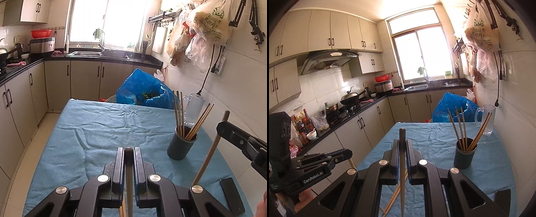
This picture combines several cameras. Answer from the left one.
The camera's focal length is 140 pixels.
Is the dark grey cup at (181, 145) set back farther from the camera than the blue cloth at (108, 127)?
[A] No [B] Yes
A
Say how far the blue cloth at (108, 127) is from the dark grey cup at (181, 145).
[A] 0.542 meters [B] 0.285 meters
B
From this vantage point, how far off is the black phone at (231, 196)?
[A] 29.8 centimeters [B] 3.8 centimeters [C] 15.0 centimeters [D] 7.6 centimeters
A
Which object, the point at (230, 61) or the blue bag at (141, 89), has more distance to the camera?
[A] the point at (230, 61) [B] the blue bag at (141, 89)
B
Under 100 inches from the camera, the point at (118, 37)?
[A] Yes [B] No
A
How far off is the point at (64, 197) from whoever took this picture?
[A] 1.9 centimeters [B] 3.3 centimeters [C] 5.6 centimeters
C
